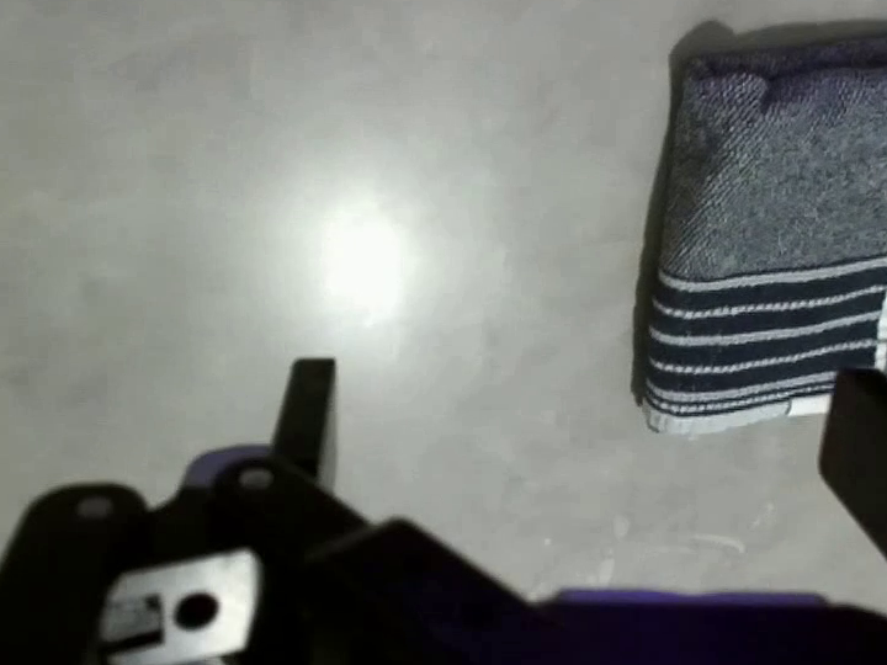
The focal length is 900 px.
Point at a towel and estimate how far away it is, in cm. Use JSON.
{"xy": [835, 134], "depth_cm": 51.0}
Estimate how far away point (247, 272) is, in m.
0.524
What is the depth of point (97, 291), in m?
0.512
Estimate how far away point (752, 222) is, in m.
0.529
